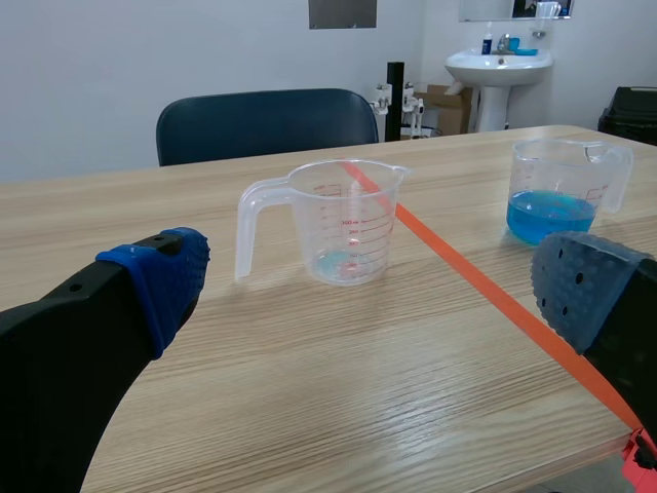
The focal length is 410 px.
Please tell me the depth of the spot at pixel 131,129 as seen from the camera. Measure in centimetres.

137.8 cm

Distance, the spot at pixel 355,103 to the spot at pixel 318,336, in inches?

26.1 in

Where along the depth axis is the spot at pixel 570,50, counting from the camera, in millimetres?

2216 mm

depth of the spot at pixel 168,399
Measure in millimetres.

240 mm

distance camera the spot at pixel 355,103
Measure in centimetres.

83.6 cm

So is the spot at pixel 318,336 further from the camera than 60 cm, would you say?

no

